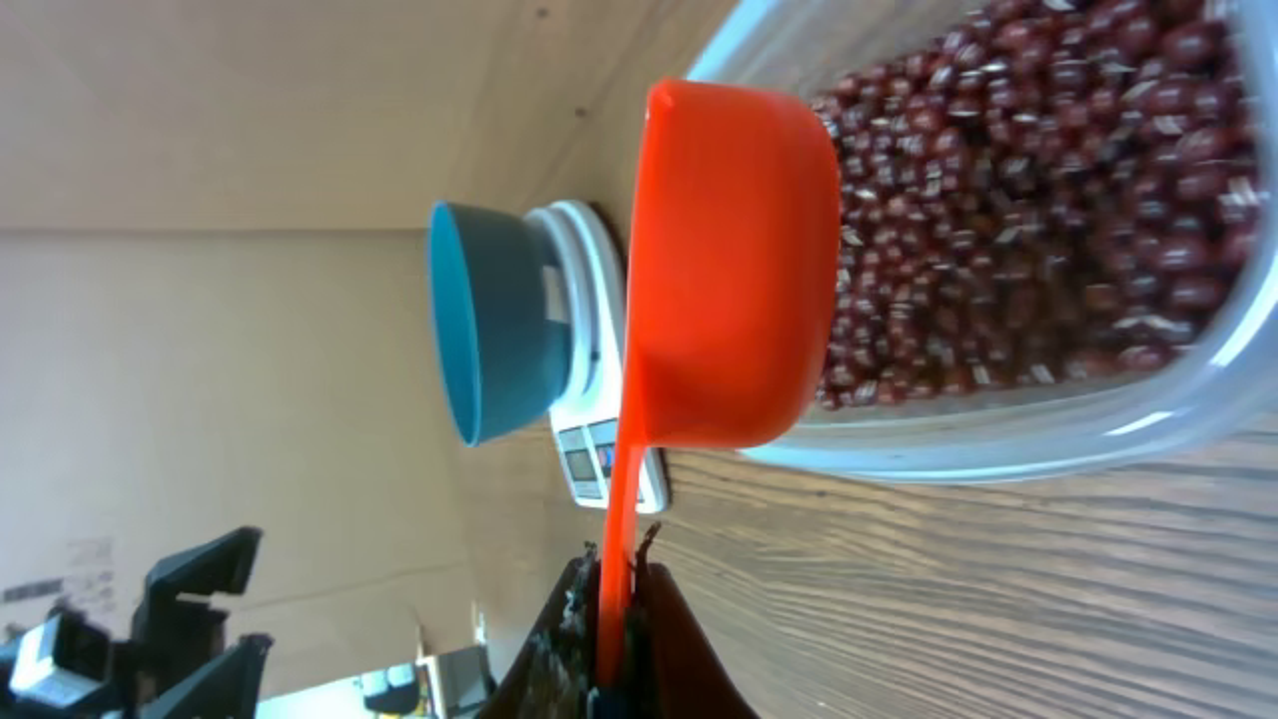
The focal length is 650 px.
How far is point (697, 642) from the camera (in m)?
0.069
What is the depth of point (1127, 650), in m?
0.166
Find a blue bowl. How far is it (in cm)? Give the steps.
Position in the image: (504, 342)
Endpoints: (484, 210), (517, 427)
Size in the image = sqrt((517 - 484)^2 + (427 - 210)^2) = 219 px
True size ≈ 13.8 cm
Depth = focal length * true size / size in the image = 650 * 13.8 / 219 = 41.0 cm
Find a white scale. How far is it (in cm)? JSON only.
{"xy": [588, 280], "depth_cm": 40.4}
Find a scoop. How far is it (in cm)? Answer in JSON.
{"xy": [733, 230], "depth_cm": 8.9}
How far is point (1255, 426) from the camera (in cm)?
13.8
